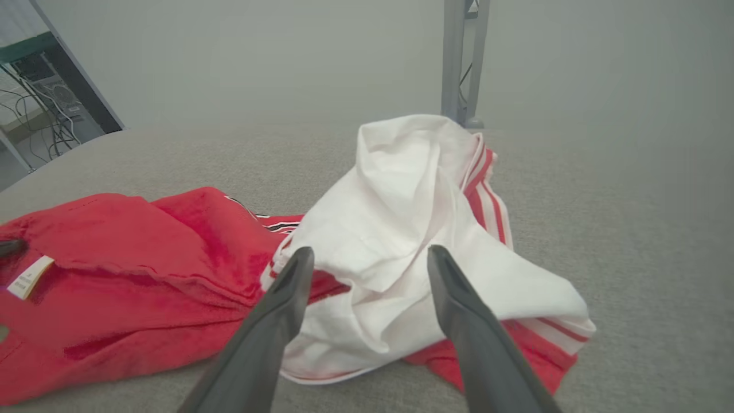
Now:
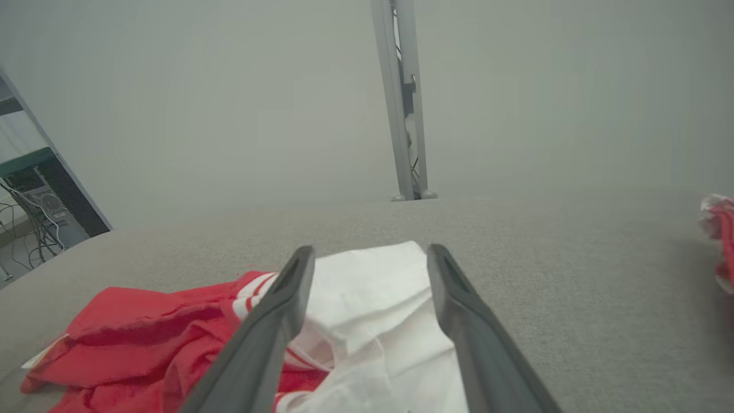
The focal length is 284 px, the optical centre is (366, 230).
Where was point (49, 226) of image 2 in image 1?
[64, 121]
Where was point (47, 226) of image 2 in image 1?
[63, 121]
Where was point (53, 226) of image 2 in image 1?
[67, 120]
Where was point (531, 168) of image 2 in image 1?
[608, 104]
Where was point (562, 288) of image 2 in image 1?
[665, 274]
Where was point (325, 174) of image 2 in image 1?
[355, 84]
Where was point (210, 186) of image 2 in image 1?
[224, 88]
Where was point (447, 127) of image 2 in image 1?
[517, 35]
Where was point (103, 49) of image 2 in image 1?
out of view
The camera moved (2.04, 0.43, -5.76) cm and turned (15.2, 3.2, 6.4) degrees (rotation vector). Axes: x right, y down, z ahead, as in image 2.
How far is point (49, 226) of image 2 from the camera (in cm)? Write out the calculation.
In image 1: (64, 121)
Lens distortion: too large to triangulate
Depth ≈ 125.3 cm
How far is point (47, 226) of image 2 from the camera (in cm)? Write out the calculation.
In image 1: (63, 121)
Lens distortion: too large to triangulate
Depth ≈ 123.9 cm
